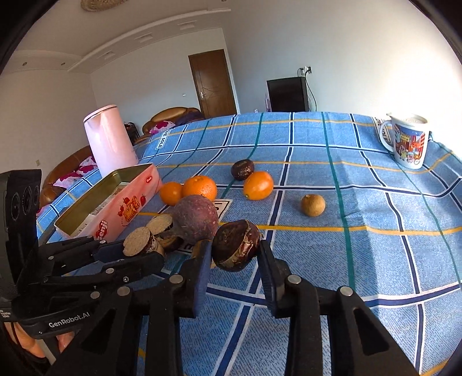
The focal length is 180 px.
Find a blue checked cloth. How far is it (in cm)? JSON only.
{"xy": [374, 232], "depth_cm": 13.3}
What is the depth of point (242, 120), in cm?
42.6
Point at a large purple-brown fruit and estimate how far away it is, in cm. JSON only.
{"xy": [236, 240], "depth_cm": 10.8}
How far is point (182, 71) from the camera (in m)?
3.290
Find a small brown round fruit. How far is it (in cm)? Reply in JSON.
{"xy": [313, 204], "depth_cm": 17.0}
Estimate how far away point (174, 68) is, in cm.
319.6
